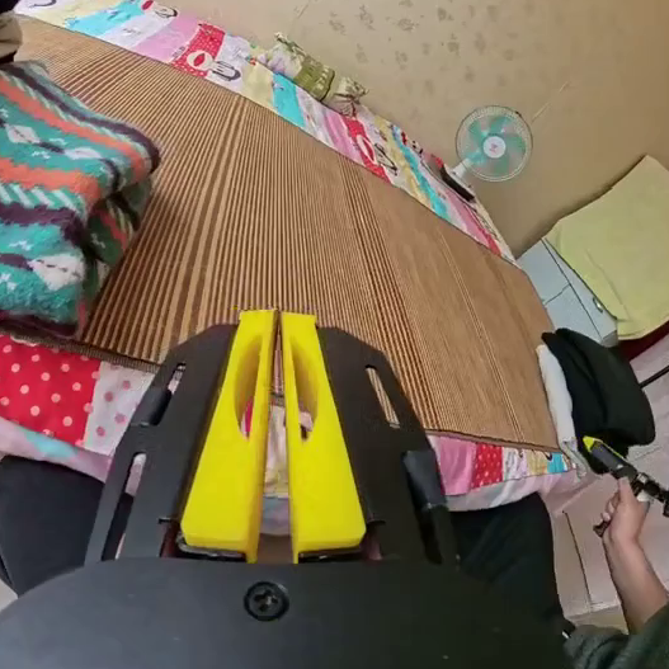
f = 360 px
Is the surface at (484, 378) nearer the camera than the surface at (593, 212) is? Answer yes or no. Yes.
Estimate the camera's range to the surface at (296, 56). About 4.3 ft.
how about the surface at (36, 259), is it farther than 0.3 ft from the camera
Answer yes or no. Yes.
depth from camera for the surface at (513, 102) About 5.7 ft.
the camera and the surface at (531, 192) more than 3 ft apart? Answer yes or no. Yes.
What depth would a depth sensor at the camera report for the surface at (507, 222)? About 8.1 ft.
